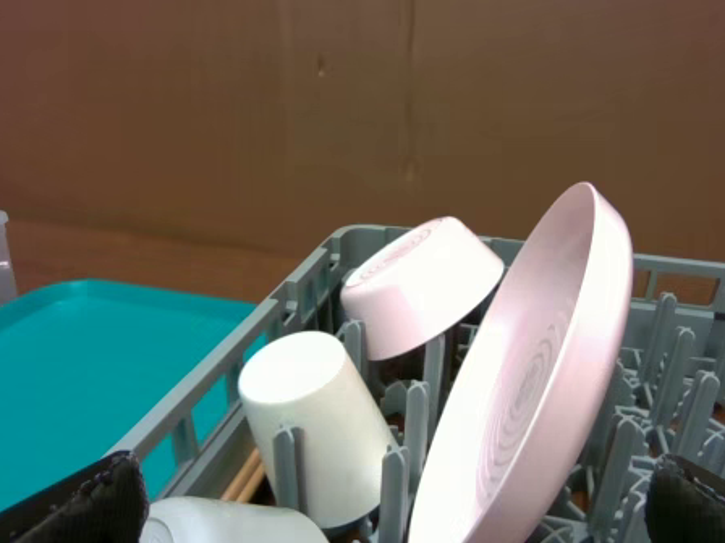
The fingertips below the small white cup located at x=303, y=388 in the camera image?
Yes
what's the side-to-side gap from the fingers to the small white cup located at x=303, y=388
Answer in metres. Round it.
Left 0.04m
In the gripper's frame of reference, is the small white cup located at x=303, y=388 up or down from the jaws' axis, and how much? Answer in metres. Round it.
Down 0.08m
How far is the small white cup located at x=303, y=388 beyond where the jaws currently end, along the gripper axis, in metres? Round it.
0.13m
